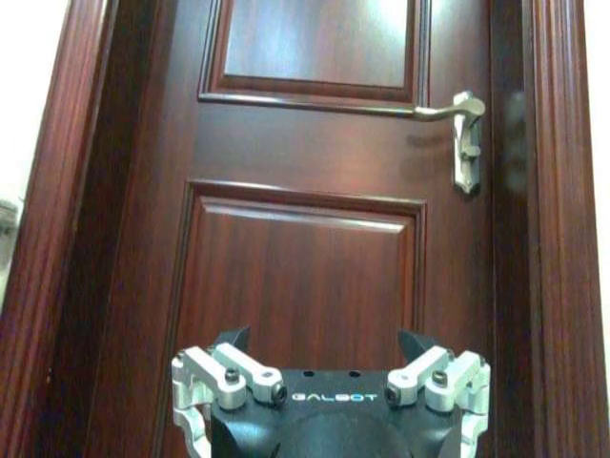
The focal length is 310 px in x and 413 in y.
Camera distance of the spot at (91, 407)? Reply in plain English. -> Looks like 51.2 centimeters.
Guess how far the spot at (261, 272) is from the lens. Reply in plain English. -> Depth: 54.4 centimeters.
depth from camera for the spot at (255, 226)
Reply in plain English. -> 55.6 centimeters.
The spot at (383, 314) vs the spot at (544, 312), which is nearer the lens? Reply in plain English. -> The spot at (544, 312) is the nearer one.
How far back from the lens is the spot at (336, 342)? Reply in plain English. -> The depth is 52.1 centimeters.
What's the depth of the spot at (23, 75) in this frame? Reply in plain English. -> Depth: 48.3 centimeters.
